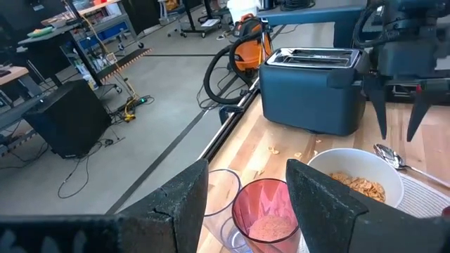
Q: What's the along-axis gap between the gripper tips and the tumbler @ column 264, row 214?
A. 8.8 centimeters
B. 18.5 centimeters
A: B
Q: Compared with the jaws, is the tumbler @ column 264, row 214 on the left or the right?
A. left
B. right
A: B
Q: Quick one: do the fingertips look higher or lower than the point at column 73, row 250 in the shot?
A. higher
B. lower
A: A
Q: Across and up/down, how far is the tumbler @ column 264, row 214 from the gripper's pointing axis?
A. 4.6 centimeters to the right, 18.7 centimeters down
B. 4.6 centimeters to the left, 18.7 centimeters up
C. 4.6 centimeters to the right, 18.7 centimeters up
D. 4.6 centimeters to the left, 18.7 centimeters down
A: A
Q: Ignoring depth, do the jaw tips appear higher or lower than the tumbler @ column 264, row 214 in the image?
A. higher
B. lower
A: A
